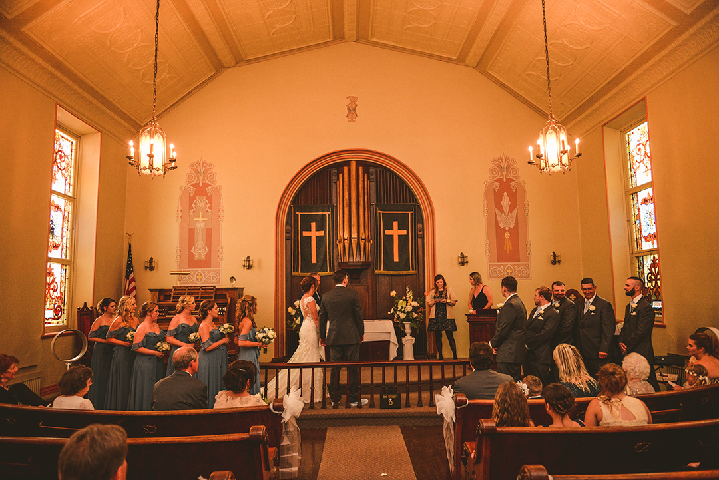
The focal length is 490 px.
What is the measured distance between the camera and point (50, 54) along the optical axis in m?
6.27

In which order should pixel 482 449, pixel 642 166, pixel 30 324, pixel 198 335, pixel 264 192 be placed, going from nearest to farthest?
pixel 482 449 → pixel 198 335 → pixel 30 324 → pixel 642 166 → pixel 264 192

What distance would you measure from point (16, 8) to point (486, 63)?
23.5ft

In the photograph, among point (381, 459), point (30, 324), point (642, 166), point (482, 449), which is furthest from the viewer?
point (642, 166)

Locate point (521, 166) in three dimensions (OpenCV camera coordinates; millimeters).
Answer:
(3058, -1394, 9164)

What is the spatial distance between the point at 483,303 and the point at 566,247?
2.49m

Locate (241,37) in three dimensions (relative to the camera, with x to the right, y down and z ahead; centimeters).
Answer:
(-204, -349, 838)

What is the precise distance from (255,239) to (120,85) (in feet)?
10.8

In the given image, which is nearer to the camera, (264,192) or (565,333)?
(565,333)

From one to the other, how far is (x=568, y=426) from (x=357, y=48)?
8.25m

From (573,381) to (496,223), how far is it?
563 cm

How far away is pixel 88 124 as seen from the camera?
7.61 meters

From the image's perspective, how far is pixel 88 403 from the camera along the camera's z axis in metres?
3.51

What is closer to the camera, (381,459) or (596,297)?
(381,459)

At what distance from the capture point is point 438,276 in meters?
7.96

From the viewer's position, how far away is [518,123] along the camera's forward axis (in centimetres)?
928

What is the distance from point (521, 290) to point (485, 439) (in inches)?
266

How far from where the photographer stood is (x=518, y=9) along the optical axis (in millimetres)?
7266

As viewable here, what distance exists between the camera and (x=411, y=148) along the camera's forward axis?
30.1ft

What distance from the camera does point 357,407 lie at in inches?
215

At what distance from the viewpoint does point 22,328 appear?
609 cm

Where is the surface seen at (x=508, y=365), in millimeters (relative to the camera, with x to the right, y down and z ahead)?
(1590, 1338, 5168)
